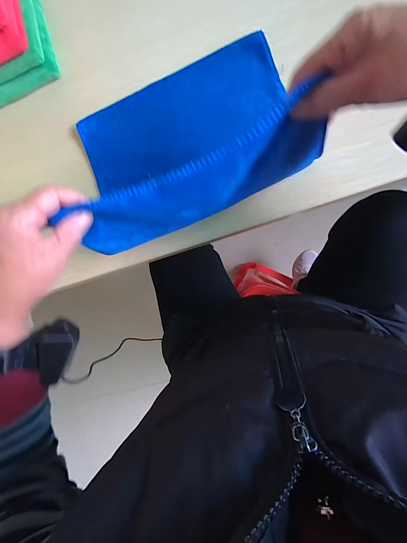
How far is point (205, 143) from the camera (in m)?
0.21
